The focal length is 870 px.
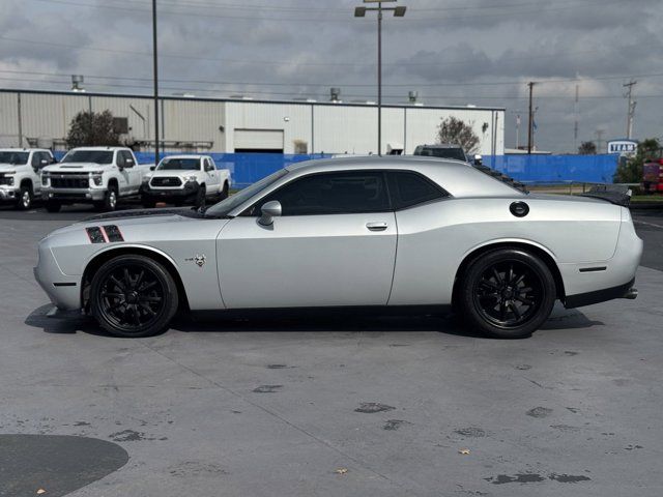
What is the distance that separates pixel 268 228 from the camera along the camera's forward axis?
7.26 meters

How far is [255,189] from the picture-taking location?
7.71 meters

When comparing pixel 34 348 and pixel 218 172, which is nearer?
pixel 34 348

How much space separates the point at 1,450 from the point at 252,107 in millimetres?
67655

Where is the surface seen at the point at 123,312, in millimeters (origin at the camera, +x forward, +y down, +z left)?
(7469, 549, 1789)

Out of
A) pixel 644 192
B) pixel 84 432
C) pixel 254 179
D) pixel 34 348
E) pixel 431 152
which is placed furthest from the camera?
pixel 254 179

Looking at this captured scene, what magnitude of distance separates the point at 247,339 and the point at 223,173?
23.2 metres

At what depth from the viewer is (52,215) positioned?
24.2 m

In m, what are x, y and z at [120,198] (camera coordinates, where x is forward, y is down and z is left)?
(26.52, -1.54, 6.45)

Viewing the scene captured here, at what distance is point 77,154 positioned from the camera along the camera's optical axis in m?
26.4

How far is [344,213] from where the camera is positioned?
7.35 m

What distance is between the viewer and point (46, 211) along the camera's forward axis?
26.1 metres

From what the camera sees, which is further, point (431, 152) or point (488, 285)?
point (431, 152)

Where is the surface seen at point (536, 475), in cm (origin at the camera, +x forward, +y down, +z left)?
(430, 113, -101)

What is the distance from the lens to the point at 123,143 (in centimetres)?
6262

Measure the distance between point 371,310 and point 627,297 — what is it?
7.59 ft

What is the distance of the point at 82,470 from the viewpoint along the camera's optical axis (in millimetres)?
4352

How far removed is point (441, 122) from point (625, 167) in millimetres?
34797

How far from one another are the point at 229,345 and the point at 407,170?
215 centimetres

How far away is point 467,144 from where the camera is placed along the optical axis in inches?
3000

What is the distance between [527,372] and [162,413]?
2.69 meters

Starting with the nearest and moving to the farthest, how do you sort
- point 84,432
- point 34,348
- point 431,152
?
point 84,432 → point 34,348 → point 431,152

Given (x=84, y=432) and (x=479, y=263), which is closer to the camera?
(x=84, y=432)
